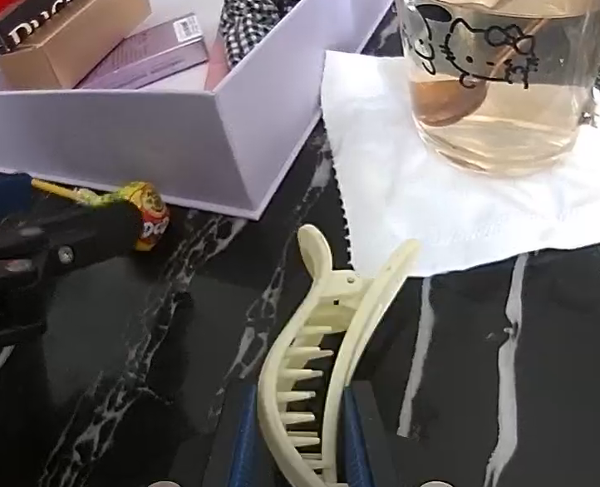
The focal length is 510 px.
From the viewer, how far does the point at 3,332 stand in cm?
11.0

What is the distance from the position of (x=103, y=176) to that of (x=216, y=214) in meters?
0.062

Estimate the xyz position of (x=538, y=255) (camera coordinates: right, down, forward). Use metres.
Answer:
(0.082, 0.004, 0.164)

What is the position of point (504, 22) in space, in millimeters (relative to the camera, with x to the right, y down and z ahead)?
(59, -65, 131)

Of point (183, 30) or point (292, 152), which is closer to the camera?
point (292, 152)

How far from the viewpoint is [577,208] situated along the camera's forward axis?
171 millimetres

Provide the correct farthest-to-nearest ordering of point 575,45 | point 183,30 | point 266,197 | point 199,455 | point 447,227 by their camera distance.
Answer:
point 183,30
point 266,197
point 447,227
point 575,45
point 199,455

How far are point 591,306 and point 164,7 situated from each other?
1.159 feet

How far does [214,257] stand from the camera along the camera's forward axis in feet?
0.626

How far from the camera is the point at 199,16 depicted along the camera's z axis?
0.332 m

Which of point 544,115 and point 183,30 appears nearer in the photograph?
point 544,115

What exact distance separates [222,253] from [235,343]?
0.040 m

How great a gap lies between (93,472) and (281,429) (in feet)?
0.251

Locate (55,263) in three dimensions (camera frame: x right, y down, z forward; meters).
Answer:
(-0.072, 0.005, 0.139)

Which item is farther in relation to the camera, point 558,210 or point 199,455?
point 558,210

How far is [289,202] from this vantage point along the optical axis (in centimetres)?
20.1

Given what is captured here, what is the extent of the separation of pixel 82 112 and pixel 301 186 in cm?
9.5

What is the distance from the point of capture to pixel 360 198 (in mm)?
192

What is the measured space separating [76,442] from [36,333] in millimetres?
58

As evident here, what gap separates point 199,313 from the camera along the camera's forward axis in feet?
0.574

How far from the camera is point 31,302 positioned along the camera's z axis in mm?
112

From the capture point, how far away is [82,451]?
0.485 ft

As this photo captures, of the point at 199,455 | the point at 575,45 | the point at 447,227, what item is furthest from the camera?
the point at 447,227
